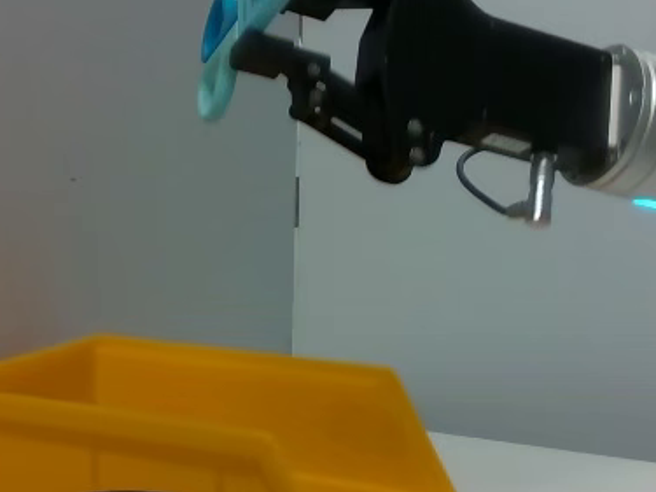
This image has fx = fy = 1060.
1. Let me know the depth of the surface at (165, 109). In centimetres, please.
roughly 71.9 cm
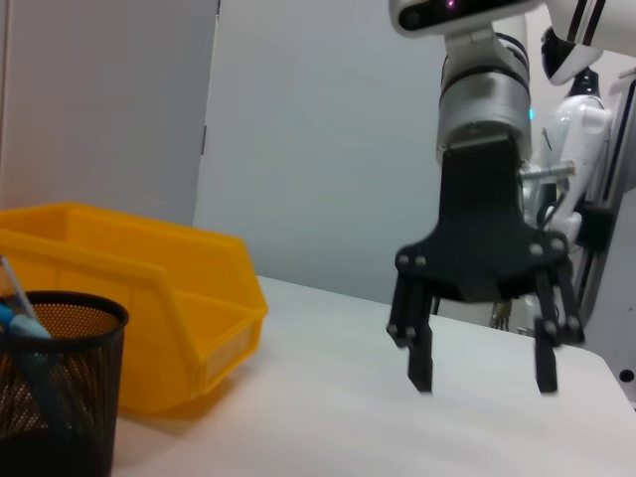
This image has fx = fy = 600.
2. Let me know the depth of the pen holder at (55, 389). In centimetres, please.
roughly 32.5 cm
